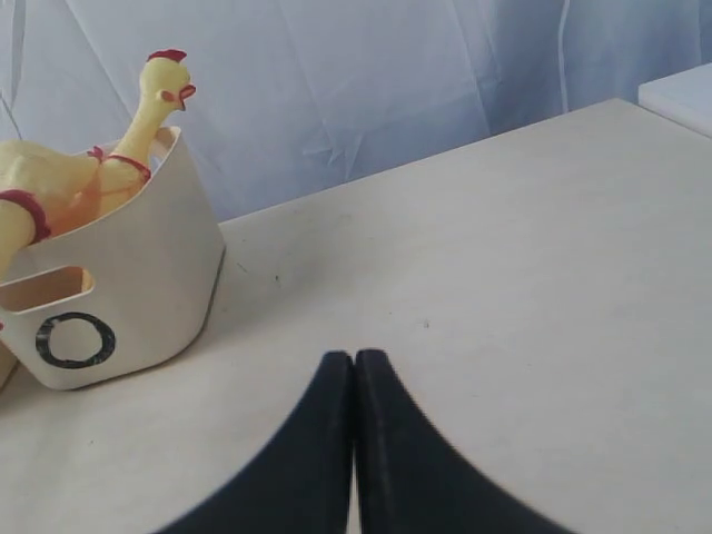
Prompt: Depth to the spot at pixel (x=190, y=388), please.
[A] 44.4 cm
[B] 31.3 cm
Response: [A]

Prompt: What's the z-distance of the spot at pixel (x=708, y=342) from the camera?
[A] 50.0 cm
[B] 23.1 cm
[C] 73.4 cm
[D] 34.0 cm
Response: [D]

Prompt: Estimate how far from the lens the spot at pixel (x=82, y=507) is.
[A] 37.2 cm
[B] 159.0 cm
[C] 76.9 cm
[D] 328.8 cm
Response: [A]

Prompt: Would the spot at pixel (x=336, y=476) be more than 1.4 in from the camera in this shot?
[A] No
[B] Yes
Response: [B]

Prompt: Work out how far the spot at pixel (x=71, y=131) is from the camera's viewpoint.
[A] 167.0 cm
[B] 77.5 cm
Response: [B]

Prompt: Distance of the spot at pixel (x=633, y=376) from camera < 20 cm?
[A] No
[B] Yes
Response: [A]

